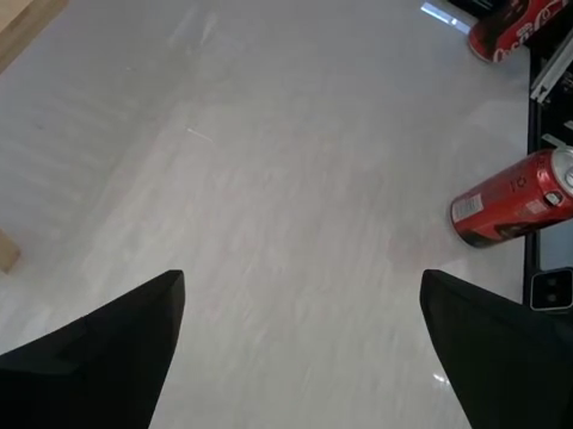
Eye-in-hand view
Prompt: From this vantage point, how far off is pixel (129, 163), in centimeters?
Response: Roughly 33.7 centimeters.

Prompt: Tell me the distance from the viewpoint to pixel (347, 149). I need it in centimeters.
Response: Roughly 42.8 centimeters.

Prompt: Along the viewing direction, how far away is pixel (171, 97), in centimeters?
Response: Roughly 37.6 centimeters.

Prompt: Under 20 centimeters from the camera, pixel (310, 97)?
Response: Nope.

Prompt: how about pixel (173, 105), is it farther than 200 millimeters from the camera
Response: Yep.

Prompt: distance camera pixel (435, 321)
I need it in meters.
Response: Roughly 0.099 meters.

